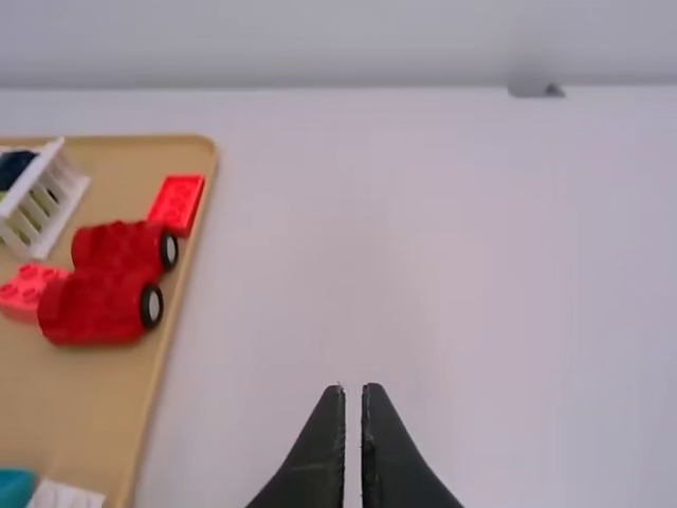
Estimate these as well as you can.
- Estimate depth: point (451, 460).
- Roughly 208 mm.
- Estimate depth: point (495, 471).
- Roughly 204 mm.
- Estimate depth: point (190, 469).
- Roughly 202 mm.
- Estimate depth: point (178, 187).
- Roughly 331 mm.
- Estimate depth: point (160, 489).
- Roughly 196 mm.
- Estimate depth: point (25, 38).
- Roughly 456 mm.
